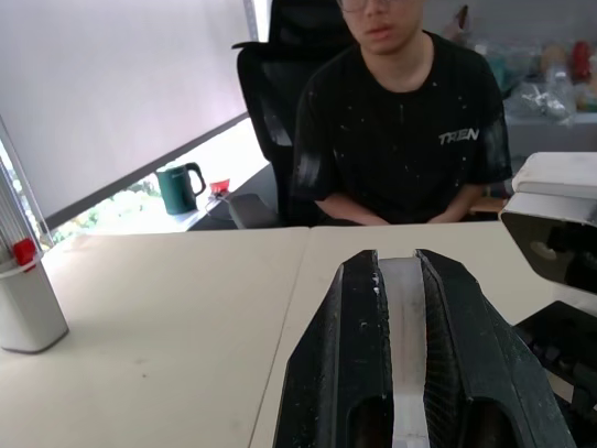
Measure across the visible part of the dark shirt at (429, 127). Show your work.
Physical span ≈ 45.5 cm
Edges: (295, 147), (503, 117)
Span in the image = √((503 − 295)² + (147 − 117)²) = 210 px
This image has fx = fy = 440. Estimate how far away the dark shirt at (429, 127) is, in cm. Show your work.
Distance from the camera = focal length × physical span ÷ span in the image = 440 × 45.5 ÷ 210 = 95.3 cm
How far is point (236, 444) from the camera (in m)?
0.33
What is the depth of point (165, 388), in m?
0.39
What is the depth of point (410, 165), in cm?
93.8
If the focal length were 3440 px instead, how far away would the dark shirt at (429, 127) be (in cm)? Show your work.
Distance from the camera = focal length × physical span ÷ span in the image = 3440 × 45.5 ÷ 210 = 745.3 cm
